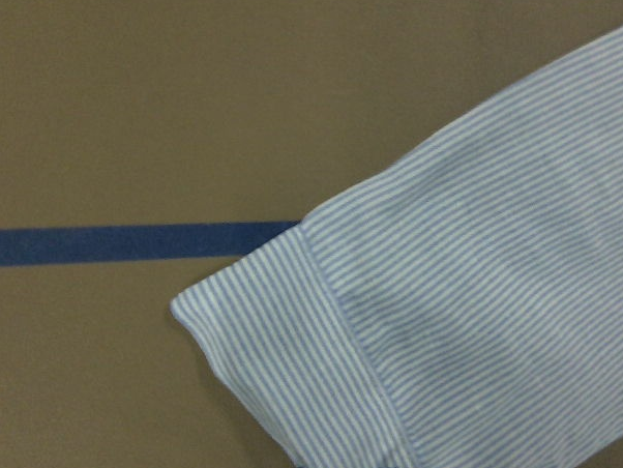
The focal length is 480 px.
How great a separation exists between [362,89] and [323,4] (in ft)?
0.087

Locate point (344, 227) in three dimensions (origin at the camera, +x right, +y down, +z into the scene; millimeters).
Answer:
(10, -2, 147)

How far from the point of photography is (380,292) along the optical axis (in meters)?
0.148

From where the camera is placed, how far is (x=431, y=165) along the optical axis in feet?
0.498

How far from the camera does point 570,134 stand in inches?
6.44

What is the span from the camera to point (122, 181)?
0.132m

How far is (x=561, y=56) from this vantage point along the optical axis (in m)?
0.162

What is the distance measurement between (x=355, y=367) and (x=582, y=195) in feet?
0.319

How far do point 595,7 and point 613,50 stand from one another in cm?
1.6

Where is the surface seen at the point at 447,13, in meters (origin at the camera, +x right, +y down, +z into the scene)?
(0.042, -0.069, 0.150)

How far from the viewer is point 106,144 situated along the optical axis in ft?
0.427

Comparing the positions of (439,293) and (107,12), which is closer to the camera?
(107,12)

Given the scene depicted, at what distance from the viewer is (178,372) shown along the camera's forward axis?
0.140m

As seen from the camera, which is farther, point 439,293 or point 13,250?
point 439,293

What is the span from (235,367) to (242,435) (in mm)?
23

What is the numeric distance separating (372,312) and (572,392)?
8.0 centimetres

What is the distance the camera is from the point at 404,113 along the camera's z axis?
15.0 centimetres

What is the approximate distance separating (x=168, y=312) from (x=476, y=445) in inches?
4.26

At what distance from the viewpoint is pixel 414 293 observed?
5.91 inches

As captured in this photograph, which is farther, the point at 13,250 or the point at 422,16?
the point at 422,16

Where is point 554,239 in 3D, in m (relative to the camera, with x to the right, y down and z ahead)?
(0.084, 0.002, 0.166)
